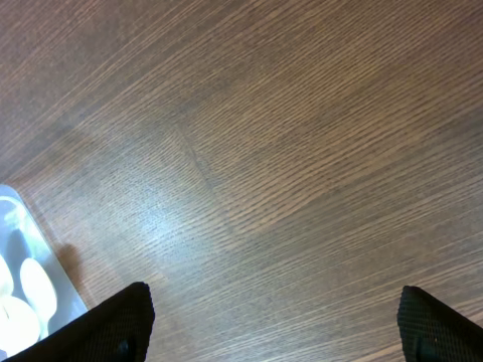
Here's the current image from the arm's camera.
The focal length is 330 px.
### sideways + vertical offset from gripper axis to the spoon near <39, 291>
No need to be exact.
left by 202 millimetres, down by 130 millimetres

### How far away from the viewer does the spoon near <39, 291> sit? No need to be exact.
277 millimetres

